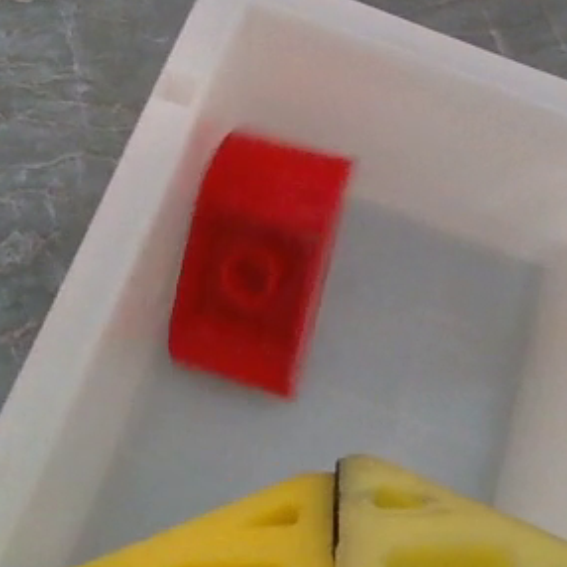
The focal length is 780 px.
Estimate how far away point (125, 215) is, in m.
0.142
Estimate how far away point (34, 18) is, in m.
0.241
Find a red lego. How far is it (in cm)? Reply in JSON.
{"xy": [270, 197], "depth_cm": 19.9}
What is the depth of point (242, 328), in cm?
19.2
